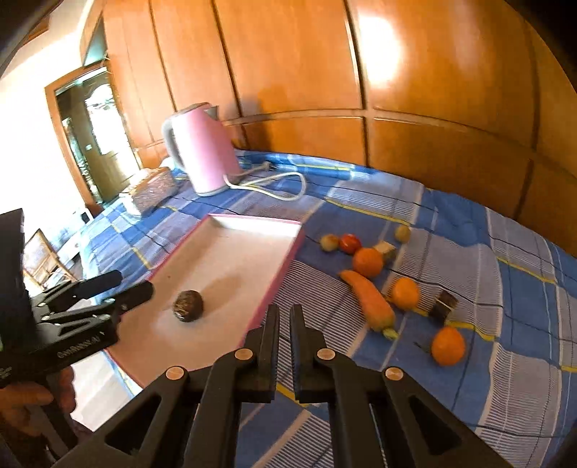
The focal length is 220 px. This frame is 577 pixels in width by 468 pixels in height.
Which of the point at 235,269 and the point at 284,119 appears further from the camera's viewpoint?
the point at 284,119

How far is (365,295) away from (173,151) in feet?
1.999

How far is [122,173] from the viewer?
311.1 cm

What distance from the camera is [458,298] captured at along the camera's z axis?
8.32 inches

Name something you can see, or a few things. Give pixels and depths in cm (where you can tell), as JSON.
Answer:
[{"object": "small red round fruit", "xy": [351, 243], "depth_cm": 30.2}, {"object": "long orange carrot", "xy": [371, 301], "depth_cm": 22.2}, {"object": "worktop", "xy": [505, 378]}]

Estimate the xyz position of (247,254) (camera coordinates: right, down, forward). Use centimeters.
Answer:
(-5.6, 0.5, 33.8)

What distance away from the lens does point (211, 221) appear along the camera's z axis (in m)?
0.401

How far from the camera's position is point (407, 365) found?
0.177m

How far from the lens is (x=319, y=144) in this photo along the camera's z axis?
1.663ft

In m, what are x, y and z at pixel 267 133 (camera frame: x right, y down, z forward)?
(-0.047, -0.336, 0.571)

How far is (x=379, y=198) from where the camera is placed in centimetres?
37.9

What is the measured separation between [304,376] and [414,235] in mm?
319

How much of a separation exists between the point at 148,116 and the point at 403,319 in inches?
52.48

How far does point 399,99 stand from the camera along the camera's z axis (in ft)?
1.051

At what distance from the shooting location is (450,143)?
310mm

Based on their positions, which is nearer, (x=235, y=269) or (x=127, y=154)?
(x=235, y=269)

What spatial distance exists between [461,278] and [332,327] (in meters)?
0.198
